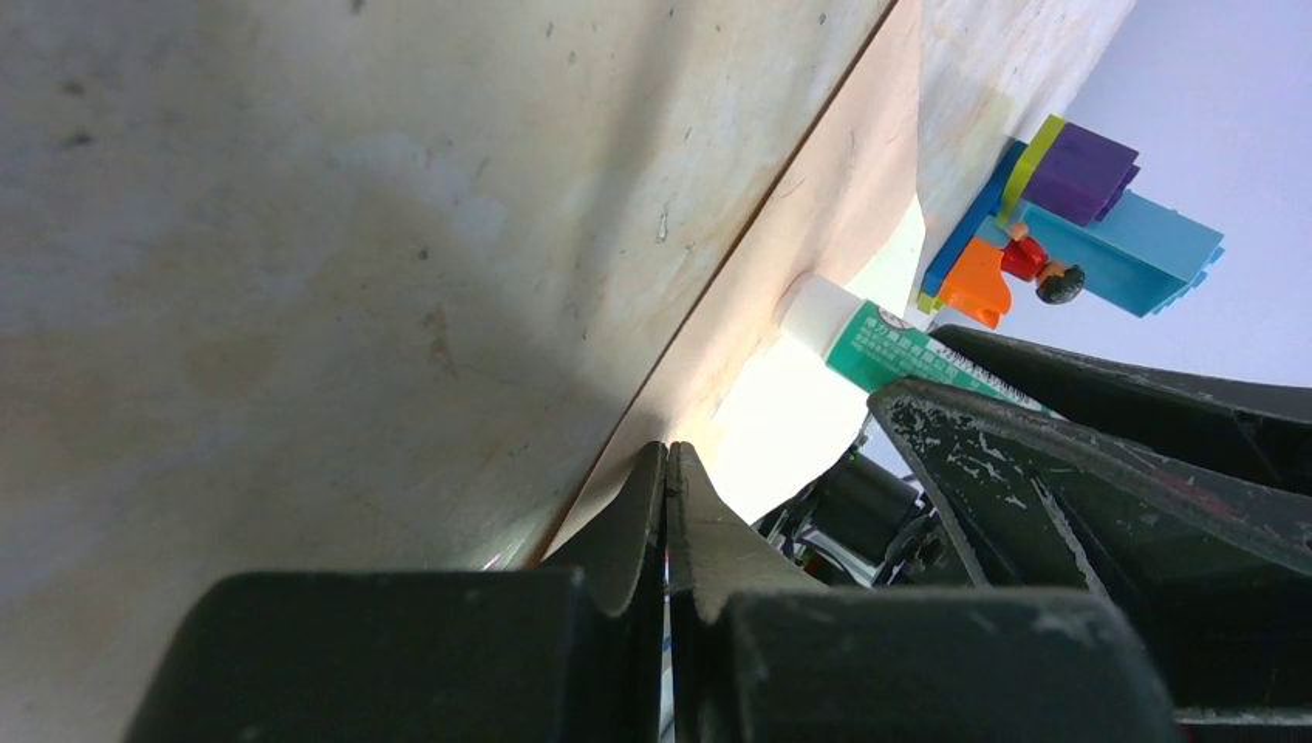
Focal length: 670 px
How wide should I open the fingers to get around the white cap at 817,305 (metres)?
0.016
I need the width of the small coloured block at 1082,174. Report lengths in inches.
1.6
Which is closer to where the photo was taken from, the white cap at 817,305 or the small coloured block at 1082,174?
white cap
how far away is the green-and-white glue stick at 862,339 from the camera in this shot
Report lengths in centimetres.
15.6
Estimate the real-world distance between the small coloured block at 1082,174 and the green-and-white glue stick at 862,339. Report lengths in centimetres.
27.2
